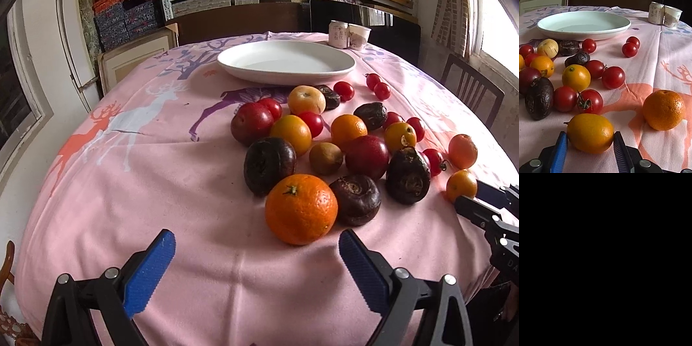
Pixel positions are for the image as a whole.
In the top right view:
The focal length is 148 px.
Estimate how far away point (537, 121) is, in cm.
15.3
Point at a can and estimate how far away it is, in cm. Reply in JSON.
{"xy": [656, 13], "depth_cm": 46.7}
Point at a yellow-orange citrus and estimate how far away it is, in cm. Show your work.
Location: (590, 133)
Edges: (566, 129), (613, 137)
Size in pixels = sqrt((613 - 566)**2 + (137 - 129)**2) = 48 px
Actual size ~ 3.8 cm
Depth = focal length * actual size / size in pixels = 148 * 3.8 / 48 = 11.7 cm
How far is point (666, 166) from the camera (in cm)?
11.2
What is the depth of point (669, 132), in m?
0.143
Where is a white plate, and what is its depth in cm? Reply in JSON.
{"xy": [585, 27], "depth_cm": 39.5}
